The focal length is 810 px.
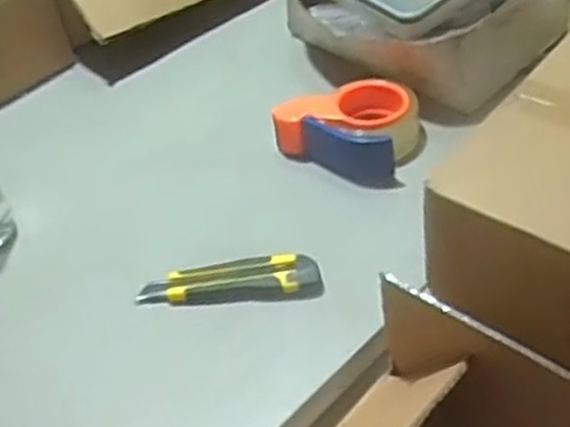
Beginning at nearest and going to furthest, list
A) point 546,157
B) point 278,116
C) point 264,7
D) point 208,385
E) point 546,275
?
point 546,275
point 546,157
point 208,385
point 278,116
point 264,7

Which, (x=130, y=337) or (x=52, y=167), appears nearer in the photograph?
(x=130, y=337)

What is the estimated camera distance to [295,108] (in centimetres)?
85.9

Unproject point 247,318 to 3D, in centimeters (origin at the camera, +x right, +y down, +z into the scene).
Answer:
(-3.3, 9.3, 72.1)

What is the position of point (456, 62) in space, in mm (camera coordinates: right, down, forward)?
(182, -160, 852)

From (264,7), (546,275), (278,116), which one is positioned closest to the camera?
(546,275)

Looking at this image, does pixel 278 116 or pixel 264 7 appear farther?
pixel 264 7

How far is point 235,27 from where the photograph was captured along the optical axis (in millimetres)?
1075

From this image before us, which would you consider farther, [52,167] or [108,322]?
[52,167]

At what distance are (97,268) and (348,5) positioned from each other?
0.407 metres

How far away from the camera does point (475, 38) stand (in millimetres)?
834

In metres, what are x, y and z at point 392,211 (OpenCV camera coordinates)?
(0.109, -0.002, 0.819)

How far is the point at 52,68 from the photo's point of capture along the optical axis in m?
1.064

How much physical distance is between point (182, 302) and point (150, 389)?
84mm

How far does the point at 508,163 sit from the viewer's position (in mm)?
614

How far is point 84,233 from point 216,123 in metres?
0.191

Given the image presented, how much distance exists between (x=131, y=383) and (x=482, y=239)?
0.334 meters

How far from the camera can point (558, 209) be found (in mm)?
595

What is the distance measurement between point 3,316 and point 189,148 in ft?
0.837

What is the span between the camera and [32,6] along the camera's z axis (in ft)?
3.372

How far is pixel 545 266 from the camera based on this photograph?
0.541 metres

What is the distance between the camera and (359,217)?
82.1 centimetres

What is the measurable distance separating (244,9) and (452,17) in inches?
13.21
